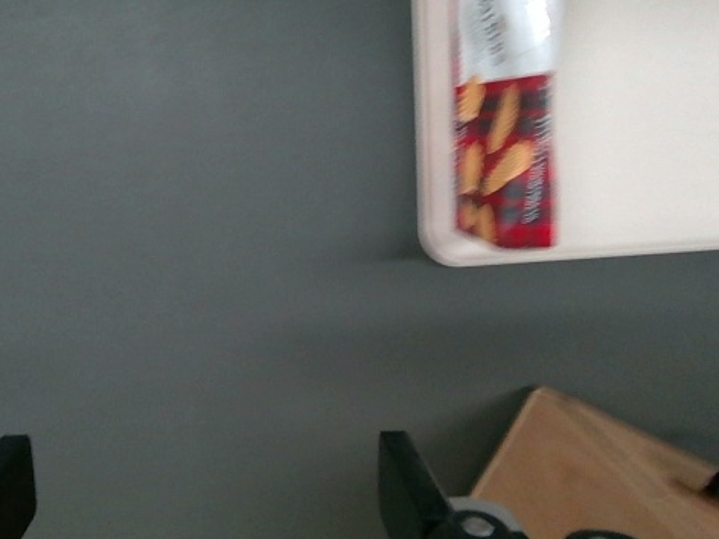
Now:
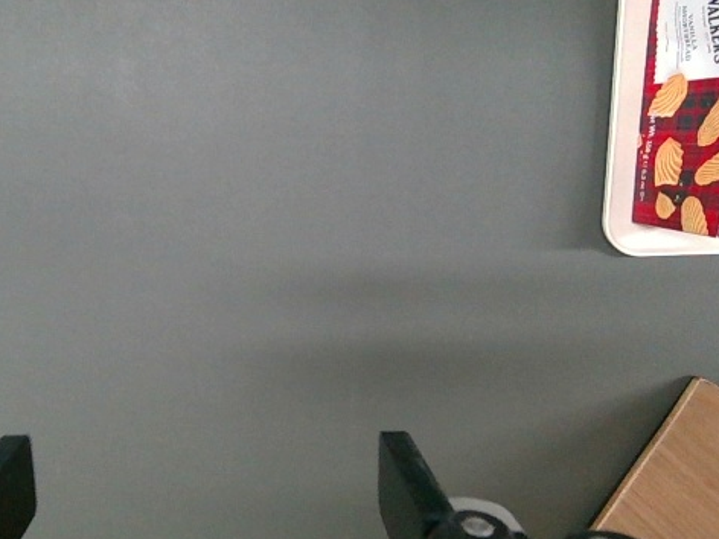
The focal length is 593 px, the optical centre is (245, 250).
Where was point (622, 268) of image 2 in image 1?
[449, 278]
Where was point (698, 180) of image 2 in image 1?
[490, 187]
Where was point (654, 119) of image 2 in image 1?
[460, 123]
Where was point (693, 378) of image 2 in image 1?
[530, 390]
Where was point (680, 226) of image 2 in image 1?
[481, 234]
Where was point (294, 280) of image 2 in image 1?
[114, 303]
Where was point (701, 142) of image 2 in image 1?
[492, 148]
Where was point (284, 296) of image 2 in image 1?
[106, 319]
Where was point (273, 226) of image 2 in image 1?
[87, 248]
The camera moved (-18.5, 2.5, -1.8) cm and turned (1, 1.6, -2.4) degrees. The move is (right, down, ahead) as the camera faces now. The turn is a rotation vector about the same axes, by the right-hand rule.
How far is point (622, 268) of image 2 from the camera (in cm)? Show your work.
In image 1: (449, 278)
Lens distortion: small
With the camera's turn undone = (449, 278) rotated by (-1, -1.6, 2.4) degrees = (429, 296)
Disparity in x = 429 - 622 = -193 px
Pixels from centre = 429 - 245 = 184 px
Depth = (focal length × move right - pixels from centre × move ahead) / disparity = (593 × (-18.5) - 184 × (-1.8)) / (-193) = (-10970.5 - (-331.2)) / (-193) = -10639.3 / (-193) = 55.1 cm
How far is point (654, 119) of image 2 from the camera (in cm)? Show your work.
In image 1: (460, 123)
Lens distortion: small
With the camera's turn undone = (460, 123) rotated by (-1, -1.6, 2.4) degrees = (446, 144)
Disparity in x = 446 - 654 = -208 px
Pixels from centre = 446 - 245 = 201 px
Depth = (focal length × move right - pixels from centre × move ahead) / disparity = (593 × (-18.5) - 201 × (-1.8)) / (-208) = (-10970.5 - (-361.8)) / (-208) = -10608.7 / (-208) = 51.0 cm
